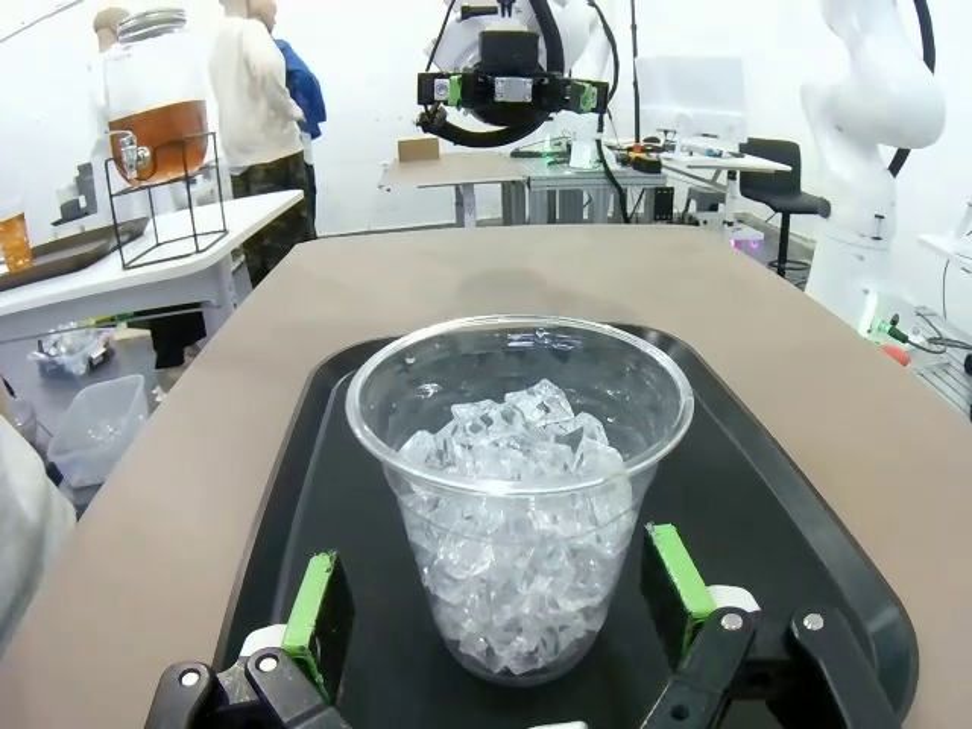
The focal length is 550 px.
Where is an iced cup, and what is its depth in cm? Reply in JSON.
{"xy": [521, 555], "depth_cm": 13.2}
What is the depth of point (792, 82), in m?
2.883
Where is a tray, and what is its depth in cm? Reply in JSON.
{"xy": [757, 527], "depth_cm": 23.9}
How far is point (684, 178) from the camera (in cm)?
213.0
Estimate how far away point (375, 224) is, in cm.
348.7
